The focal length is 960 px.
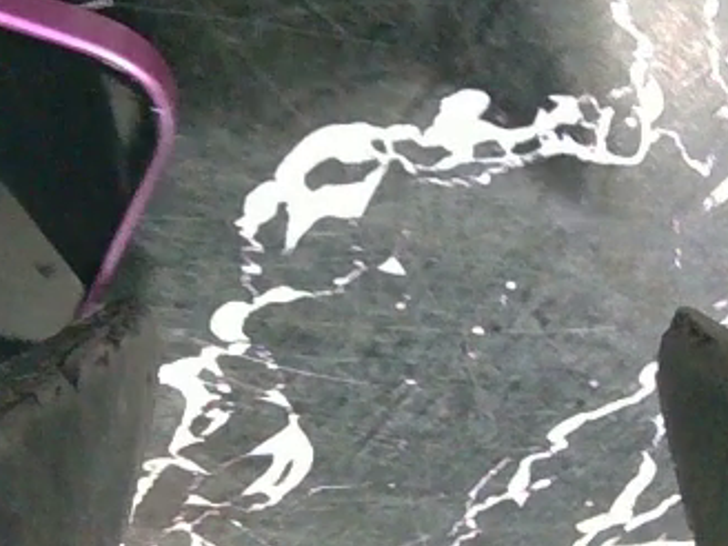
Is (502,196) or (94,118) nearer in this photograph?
(94,118)

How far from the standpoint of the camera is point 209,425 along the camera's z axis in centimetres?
18.4

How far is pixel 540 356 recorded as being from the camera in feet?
0.599

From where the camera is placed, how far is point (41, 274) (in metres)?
0.139

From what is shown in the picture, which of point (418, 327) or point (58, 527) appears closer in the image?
point (58, 527)

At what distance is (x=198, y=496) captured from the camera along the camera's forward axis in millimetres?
202

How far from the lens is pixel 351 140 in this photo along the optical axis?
5.44 inches

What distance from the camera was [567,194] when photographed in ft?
0.497

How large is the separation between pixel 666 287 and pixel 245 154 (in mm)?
82

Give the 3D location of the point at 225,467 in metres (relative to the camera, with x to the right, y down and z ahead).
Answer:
(-0.027, 0.038, 0.195)

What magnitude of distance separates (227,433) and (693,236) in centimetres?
9.4

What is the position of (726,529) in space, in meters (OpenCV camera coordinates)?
(0.044, 0.031, 0.117)

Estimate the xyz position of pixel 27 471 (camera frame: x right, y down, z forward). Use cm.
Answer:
(-3.5, 2.1, 10.5)

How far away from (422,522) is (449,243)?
0.297 feet

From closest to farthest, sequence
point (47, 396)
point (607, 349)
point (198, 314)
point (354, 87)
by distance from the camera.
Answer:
1. point (47, 396)
2. point (354, 87)
3. point (198, 314)
4. point (607, 349)

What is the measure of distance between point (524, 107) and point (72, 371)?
0.071m

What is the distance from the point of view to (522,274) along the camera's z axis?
16.4cm

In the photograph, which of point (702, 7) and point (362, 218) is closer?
point (702, 7)

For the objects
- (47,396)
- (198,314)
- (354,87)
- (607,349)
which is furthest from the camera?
(607,349)

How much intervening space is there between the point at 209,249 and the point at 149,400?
0.025m

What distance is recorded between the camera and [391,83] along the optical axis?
13.2cm

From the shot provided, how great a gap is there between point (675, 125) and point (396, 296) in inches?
2.13

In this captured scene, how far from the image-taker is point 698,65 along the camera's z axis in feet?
0.445
